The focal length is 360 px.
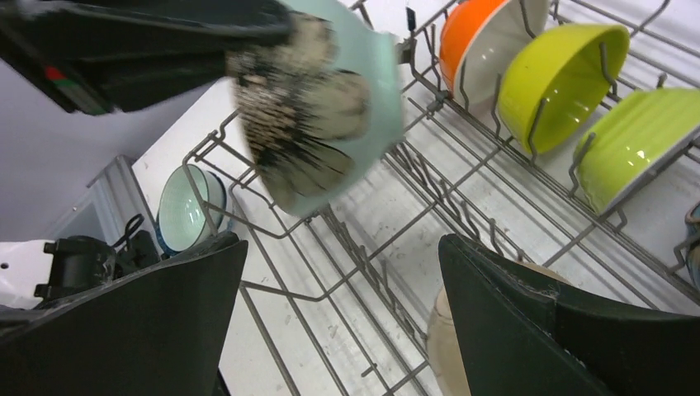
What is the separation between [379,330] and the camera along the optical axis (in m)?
0.371

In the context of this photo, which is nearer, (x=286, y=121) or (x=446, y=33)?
(x=286, y=121)

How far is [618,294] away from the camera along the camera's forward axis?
30.8 cm

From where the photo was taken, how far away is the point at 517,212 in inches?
14.32

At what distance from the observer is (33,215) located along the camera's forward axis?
25.55 inches

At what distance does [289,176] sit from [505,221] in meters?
0.284

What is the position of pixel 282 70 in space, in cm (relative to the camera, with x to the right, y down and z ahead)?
(-2.5, -5.0, 14.0)

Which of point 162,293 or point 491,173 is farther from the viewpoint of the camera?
point 491,173

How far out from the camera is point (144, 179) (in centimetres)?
61.7

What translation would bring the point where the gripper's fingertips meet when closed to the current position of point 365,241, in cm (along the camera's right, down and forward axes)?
(2.4, 3.3, 26.8)

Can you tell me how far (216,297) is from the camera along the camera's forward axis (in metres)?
0.120

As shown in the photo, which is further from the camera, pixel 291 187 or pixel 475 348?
pixel 291 187

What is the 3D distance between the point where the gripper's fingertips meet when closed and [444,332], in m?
0.116

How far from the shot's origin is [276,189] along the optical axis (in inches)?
6.22

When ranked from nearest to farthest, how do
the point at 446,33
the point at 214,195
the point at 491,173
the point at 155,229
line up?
the point at 446,33 → the point at 491,173 → the point at 214,195 → the point at 155,229

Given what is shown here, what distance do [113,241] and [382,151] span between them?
584 millimetres

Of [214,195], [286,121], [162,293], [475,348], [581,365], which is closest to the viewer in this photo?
[581,365]

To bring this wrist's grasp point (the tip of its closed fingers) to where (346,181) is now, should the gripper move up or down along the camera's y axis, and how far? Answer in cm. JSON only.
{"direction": "up", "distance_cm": 2.5}

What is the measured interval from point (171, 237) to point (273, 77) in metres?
0.395

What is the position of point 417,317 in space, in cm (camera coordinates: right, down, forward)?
(7.2, 12.3, 36.6)

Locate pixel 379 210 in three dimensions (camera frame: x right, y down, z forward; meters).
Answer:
(0.038, 0.016, 0.424)

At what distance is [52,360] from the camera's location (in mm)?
53

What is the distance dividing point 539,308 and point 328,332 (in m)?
0.353

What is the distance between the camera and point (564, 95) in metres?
0.334

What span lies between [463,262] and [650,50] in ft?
1.318

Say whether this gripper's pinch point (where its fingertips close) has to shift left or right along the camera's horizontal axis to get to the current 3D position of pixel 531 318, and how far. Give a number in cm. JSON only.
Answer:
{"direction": "right", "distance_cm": 4.3}
